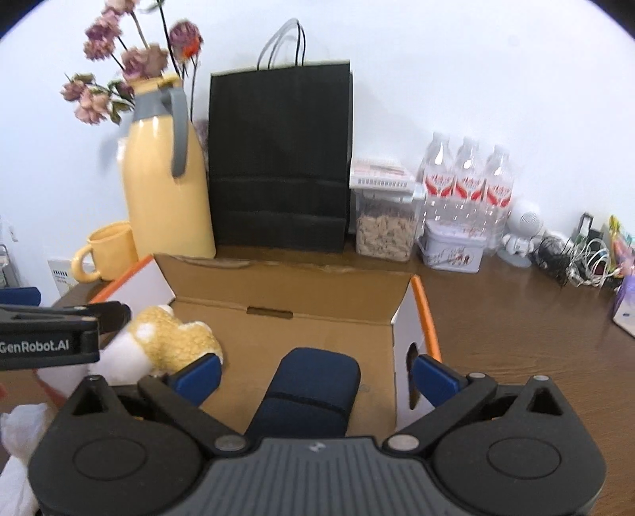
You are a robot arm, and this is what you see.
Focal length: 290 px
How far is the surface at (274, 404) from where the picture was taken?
~22.0 centimeters.
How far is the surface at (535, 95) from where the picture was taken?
~37.3 centimeters.
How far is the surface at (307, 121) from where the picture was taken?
~41.5 centimeters.
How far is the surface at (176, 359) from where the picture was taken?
~22.7 centimeters.
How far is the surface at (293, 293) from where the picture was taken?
~34.0 centimeters.
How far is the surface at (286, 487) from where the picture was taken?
~4.3 centimeters.
